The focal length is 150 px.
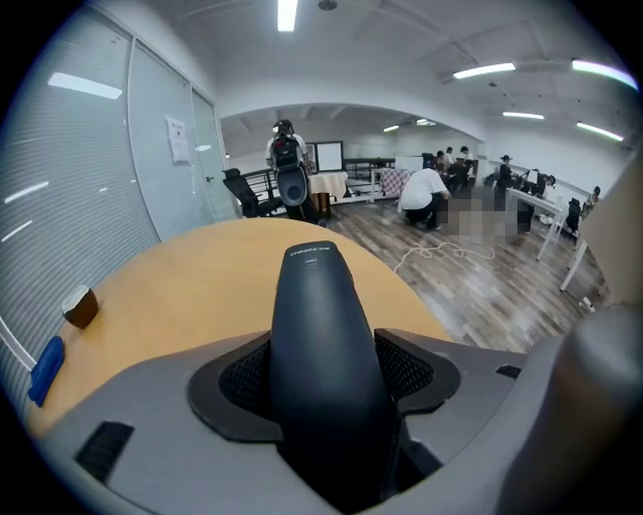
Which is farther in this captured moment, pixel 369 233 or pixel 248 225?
pixel 369 233

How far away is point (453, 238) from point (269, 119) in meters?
5.77

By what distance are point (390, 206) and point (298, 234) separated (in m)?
3.05

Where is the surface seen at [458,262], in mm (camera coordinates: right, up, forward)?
(1415, -65, 1302)

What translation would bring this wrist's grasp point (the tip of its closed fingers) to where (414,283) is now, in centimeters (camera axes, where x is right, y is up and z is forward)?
(74.0, -17.5, 104.2)

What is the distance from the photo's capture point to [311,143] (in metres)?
1.89

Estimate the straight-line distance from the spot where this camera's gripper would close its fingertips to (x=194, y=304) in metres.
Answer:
0.19

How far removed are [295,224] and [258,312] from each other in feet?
0.83

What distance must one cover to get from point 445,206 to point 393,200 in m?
1.68

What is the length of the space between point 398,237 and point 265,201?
1.95 meters

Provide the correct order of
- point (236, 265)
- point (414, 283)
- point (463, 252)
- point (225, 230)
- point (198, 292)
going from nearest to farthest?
point (198, 292) < point (236, 265) < point (225, 230) < point (414, 283) < point (463, 252)

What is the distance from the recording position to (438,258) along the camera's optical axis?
1390 mm

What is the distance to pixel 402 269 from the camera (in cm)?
131.1

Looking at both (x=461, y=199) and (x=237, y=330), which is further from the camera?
(x=461, y=199)

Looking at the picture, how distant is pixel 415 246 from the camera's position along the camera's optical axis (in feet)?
5.23

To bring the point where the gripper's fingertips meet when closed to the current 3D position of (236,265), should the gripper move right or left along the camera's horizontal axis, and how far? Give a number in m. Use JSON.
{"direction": "left", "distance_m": 0.157}

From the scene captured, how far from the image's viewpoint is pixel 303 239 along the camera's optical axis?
288 mm

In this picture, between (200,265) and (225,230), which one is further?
(225,230)

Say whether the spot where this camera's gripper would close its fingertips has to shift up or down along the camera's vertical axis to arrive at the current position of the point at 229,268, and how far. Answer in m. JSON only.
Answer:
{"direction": "up", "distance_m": 0.033}

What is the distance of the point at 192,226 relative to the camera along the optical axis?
1.21 meters

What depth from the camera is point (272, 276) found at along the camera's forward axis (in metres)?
0.20

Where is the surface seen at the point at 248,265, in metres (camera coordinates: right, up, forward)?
(-0.124, -0.015, 0.232)

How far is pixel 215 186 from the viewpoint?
5.840 ft

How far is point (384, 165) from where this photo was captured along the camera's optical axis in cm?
348.3

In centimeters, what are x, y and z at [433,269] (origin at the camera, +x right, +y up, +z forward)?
(103.1, -12.6, 126.1)

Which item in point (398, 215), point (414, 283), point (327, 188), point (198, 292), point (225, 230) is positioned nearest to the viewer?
point (198, 292)

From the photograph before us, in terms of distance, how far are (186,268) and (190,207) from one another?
1.51 m
